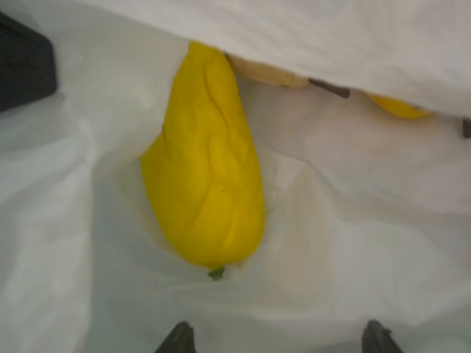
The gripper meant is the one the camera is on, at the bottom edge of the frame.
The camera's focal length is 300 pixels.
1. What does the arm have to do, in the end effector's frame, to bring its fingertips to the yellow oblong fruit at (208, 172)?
Left by 25 millimetres, up by 30 millimetres, forward by 47 millimetres.
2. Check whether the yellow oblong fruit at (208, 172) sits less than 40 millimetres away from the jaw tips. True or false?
False.
